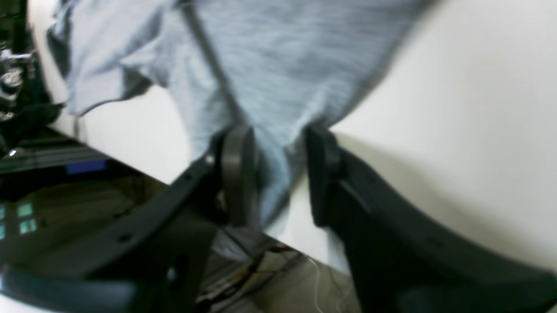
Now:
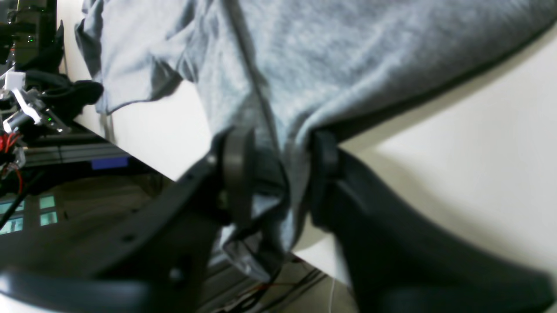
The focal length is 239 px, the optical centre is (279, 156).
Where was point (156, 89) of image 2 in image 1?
[127, 89]
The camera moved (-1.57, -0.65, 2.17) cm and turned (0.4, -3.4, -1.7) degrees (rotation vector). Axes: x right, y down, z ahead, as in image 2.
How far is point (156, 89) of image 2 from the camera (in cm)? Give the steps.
Match in image 1: (127, 89)
Lens distortion: small
Corrected for the turn = (127, 89) rotated by (-0.4, 3.4, 1.7) degrees = (148, 89)
Shift in x = 148 - 156 = -8 px, too small to triangulate
Depth ~ 21.8 cm
